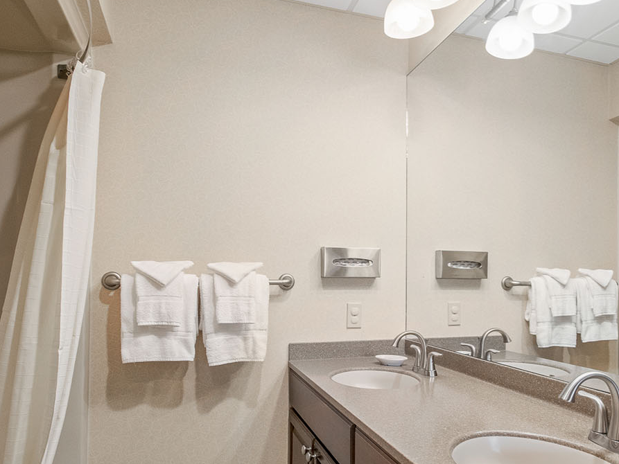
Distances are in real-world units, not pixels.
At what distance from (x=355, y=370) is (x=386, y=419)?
709mm

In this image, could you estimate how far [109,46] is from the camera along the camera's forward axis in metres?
1.99

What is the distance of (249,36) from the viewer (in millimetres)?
2109

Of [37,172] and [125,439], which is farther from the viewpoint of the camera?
[125,439]

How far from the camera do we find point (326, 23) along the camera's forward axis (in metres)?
2.19

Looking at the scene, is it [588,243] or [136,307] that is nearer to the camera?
[588,243]

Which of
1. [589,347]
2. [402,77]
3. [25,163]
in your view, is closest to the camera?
[589,347]

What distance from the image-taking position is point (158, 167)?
1994 millimetres

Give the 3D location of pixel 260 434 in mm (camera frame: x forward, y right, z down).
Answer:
(1993, -192, 832)

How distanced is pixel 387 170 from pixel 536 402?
1.22 meters

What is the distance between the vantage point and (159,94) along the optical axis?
2015mm

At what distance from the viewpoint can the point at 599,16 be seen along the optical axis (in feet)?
4.02

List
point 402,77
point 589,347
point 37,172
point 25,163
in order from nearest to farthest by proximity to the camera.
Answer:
1. point 589,347
2. point 37,172
3. point 25,163
4. point 402,77

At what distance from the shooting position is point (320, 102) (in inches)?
84.7

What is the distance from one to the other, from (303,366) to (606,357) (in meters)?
1.13

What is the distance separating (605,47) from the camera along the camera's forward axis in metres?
1.20

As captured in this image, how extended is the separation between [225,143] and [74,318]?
37.2 inches

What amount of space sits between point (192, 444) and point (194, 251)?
0.75m

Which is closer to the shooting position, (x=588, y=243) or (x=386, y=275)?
(x=588, y=243)

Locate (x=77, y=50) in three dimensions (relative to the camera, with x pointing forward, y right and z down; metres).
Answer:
(1.84, -0.79, -0.62)

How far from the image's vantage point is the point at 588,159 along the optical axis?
1.25m

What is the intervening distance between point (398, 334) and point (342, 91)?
43.9 inches

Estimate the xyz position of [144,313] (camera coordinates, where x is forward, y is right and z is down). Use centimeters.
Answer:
(179, -57, 29)
